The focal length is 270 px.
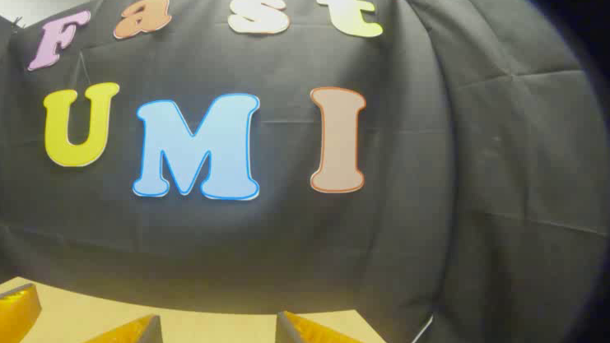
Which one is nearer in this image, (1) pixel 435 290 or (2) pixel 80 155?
(2) pixel 80 155

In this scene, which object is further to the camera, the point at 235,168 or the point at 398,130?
the point at 398,130

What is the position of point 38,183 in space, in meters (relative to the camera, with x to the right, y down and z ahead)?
(-0.853, 0.014, 0.536)

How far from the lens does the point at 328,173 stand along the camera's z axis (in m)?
0.698

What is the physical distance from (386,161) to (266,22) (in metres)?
0.631

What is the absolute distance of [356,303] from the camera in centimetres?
69.5

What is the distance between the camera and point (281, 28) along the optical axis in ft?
2.548

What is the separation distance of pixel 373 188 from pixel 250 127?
380mm

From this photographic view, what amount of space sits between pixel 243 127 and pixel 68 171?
0.579 m

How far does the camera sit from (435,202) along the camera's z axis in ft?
2.392

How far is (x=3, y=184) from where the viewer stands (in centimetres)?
48.0

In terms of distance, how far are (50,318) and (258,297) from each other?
0.573 metres

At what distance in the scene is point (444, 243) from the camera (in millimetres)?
714

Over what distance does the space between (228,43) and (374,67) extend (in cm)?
46.8

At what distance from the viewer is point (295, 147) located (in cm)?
69.5

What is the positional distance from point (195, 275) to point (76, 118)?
695 mm

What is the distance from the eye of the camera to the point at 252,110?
68.7 cm

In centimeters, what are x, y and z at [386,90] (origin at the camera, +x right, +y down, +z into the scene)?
(27.5, -29.1, 78.8)

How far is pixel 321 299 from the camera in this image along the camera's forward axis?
2.228 feet

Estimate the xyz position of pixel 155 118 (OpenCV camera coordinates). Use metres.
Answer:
(-0.417, -0.189, 0.663)
